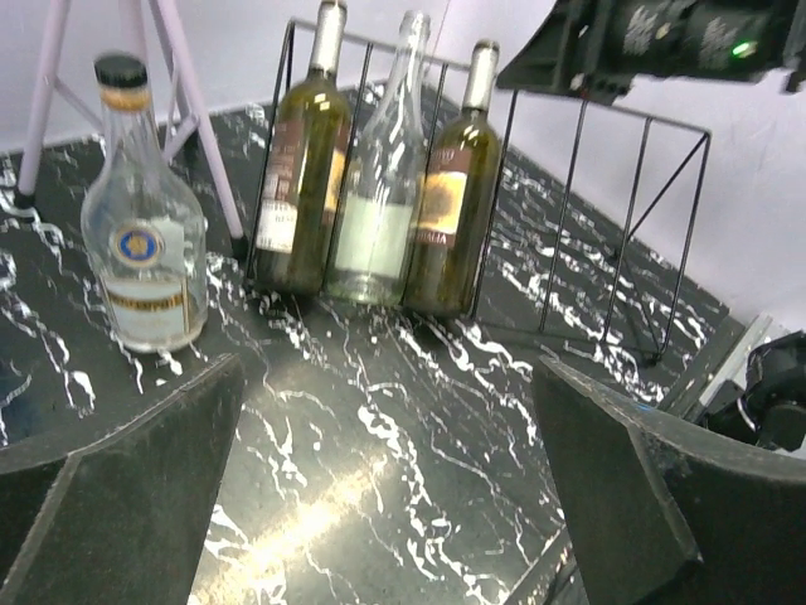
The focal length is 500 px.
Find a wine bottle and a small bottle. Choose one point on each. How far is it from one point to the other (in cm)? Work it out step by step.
Wine bottle: at (304, 170), depth ≈ 47.6 cm
Small bottle: at (141, 213), depth ≈ 34.9 cm
Offset across the image ≈ 11.3 cm
Depth offset = 47.6 - 34.9 = 12.7 cm
Straight-line distance = √(offset across the image² + depth offset²) = √(11.3² + 12.7²) = 17.0 cm
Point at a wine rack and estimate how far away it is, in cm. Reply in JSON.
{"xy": [613, 251], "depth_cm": 75.3}
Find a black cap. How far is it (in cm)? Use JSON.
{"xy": [119, 69], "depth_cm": 29.3}
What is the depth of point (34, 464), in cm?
6.4
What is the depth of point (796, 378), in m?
0.444
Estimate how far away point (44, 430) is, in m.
0.391
